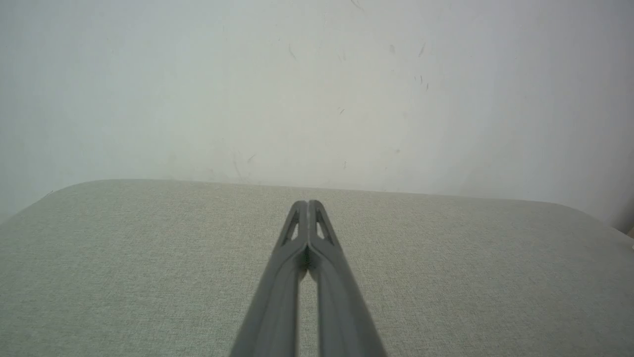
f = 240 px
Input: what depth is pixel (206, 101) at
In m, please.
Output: The depth is 0.536 meters.
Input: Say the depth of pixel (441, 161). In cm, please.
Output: Pixel (441, 161) sits about 64.4 centimeters away.
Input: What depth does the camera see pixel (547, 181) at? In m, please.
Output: About 0.696 meters.
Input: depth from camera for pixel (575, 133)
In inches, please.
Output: That's 24.5 inches.
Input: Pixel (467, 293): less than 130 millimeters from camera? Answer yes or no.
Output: no
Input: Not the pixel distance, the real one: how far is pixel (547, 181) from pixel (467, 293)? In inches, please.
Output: ~27.3 inches
